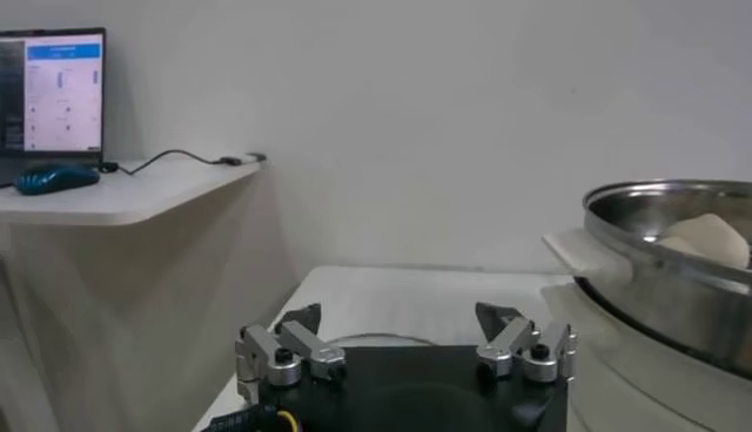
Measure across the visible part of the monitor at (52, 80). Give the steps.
Real size ~ 24.5 cm
Opposite edges: (52, 31), (52, 156)
Size in pixels = 156 - 31 = 125 px
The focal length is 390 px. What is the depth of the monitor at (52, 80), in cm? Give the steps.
Distance = focal length * real size / size in pixels = 390 * 24.5 / 125 = 76.4 cm
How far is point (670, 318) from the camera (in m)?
0.274
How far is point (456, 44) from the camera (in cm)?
63.5
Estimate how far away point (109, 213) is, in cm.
43.1
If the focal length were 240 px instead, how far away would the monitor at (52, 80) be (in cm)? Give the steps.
Distance = focal length * real size / size in pixels = 240 * 24.5 / 125 = 47.0 cm
